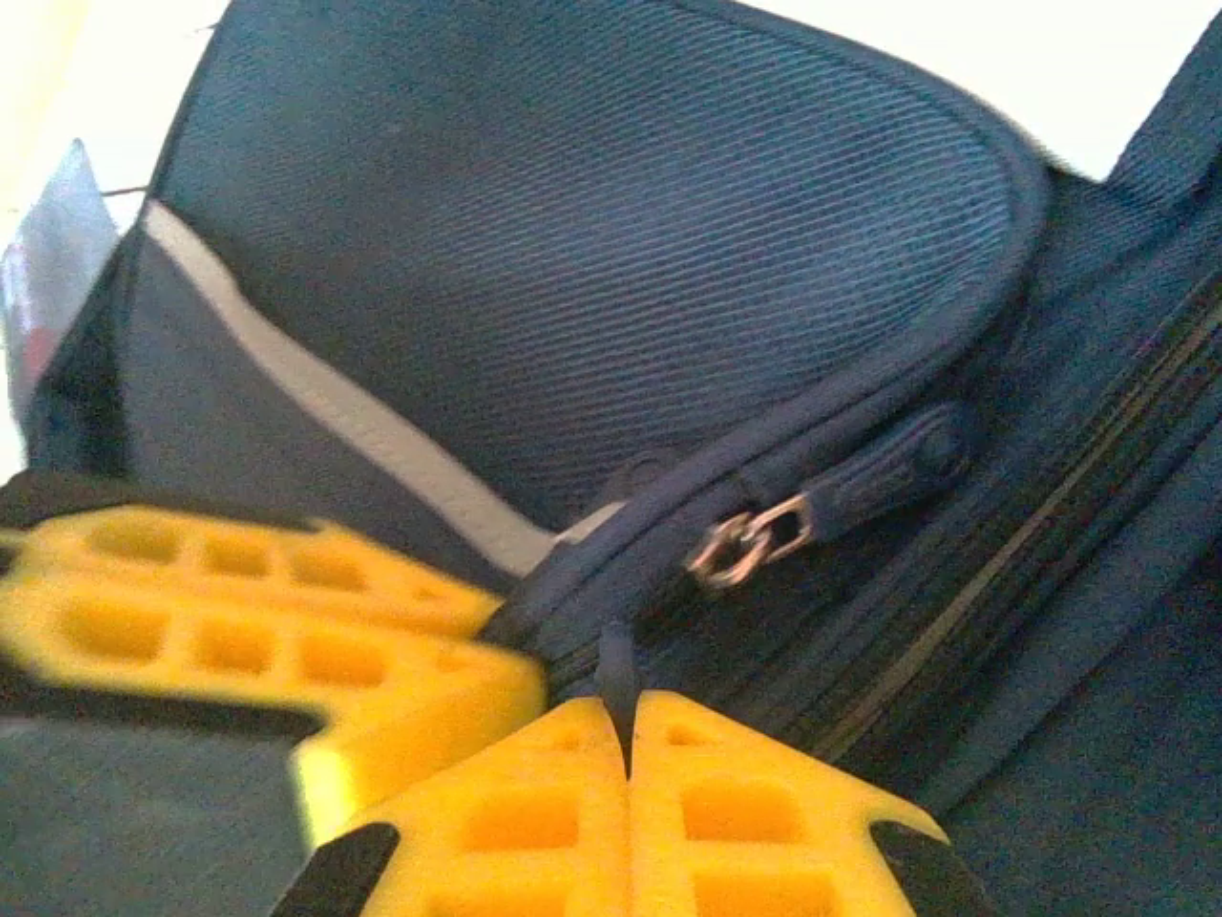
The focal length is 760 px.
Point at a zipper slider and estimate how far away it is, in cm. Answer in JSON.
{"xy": [923, 457], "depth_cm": 10.8}
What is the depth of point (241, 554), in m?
0.106
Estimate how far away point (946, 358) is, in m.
0.109
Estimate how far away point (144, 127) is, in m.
0.434
